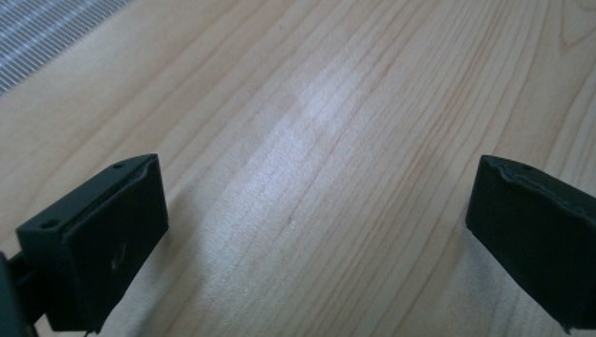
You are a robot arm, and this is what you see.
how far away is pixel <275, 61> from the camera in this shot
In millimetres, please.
The estimated depth of pixel <275, 61> from the camera is 127 millimetres.
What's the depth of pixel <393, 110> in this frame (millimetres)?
The distance from the camera to pixel <393, 110> is 119 millimetres.
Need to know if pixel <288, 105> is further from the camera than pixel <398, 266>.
yes
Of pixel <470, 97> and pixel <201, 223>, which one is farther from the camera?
In this photo, of pixel <201, 223> and pixel <470, 97>, the more distant one is pixel <470, 97>.
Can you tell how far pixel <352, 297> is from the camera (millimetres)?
The camera sees pixel <352, 297> at a depth of 93 millimetres.
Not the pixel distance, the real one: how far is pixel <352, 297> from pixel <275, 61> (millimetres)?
The distance separating pixel <352, 297> and pixel <275, 61> is roughly 93 millimetres.
